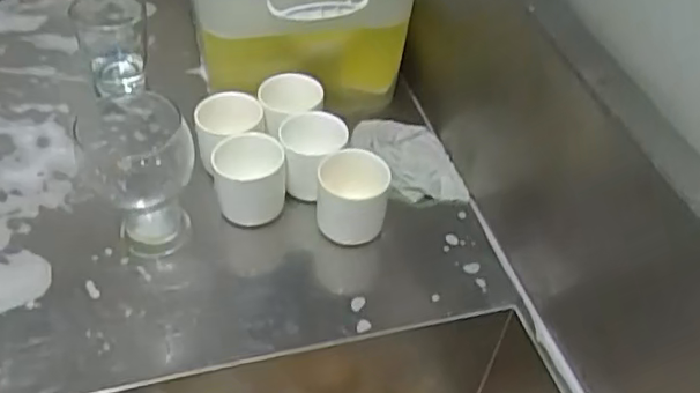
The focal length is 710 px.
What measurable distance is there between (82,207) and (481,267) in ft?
1.253

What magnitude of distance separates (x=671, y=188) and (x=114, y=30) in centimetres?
66.0

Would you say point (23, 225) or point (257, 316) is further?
point (23, 225)

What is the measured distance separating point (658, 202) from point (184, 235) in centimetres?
42.7

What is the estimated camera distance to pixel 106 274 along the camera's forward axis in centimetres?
61.8

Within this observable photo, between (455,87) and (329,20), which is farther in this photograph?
(455,87)

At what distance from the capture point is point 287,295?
618 millimetres

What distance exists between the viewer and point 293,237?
2.182ft

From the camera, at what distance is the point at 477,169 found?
74.1 centimetres

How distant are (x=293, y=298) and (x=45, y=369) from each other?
204mm

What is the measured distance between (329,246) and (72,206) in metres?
0.250

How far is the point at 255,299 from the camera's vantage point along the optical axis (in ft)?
2.015

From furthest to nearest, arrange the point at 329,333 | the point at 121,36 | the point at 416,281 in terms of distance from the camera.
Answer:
the point at 121,36 > the point at 416,281 > the point at 329,333

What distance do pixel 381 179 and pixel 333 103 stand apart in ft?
0.573

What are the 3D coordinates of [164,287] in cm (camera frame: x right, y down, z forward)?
(-16.3, 8.0, 62.0)

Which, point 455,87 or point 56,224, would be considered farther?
point 455,87

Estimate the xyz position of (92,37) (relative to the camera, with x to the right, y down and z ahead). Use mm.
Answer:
(-319, -197, 876)

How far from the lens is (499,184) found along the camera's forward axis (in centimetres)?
72.5

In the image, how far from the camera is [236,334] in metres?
0.579

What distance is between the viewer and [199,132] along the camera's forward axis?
2.198 ft

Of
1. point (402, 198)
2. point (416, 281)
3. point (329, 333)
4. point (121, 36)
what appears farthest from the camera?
point (121, 36)

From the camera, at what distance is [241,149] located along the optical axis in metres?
0.646

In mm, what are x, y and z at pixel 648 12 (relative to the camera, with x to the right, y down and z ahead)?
(277, -171, 656)
